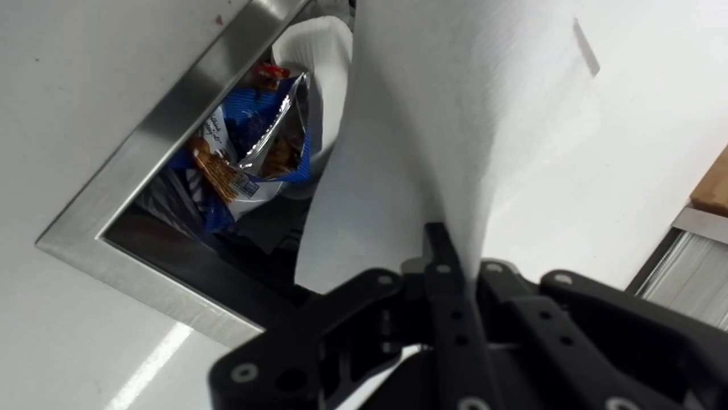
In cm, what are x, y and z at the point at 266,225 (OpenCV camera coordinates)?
(-10.6, 1.9, 43.9)

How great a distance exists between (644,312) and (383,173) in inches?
4.33

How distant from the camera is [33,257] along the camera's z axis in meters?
0.18

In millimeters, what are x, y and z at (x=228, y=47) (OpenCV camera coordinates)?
(-63, -72, 190)

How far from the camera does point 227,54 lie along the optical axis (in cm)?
19.1

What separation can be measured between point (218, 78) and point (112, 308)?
0.406 ft

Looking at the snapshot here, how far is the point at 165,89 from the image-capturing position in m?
0.19

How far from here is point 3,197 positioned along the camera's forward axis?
0.569 feet

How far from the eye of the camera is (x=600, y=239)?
14.30 inches

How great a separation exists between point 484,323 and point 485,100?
0.09 m

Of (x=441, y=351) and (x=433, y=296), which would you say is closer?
(x=441, y=351)

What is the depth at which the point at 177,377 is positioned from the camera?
230mm

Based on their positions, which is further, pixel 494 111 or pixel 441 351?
pixel 494 111

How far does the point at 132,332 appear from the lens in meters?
0.21

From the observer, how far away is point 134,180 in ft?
0.62

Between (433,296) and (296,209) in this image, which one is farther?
(296,209)

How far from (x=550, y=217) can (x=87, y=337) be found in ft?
1.04

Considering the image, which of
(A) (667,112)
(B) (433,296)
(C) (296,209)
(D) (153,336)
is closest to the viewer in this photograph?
(B) (433,296)

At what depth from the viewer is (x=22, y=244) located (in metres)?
0.18

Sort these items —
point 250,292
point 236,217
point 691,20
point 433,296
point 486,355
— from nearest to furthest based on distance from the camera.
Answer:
point 486,355
point 433,296
point 250,292
point 691,20
point 236,217

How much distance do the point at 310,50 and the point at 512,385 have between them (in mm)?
337

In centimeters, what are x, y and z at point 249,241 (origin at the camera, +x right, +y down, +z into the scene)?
(-12.4, 3.6, 44.1)

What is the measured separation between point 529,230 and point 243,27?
0.830 feet
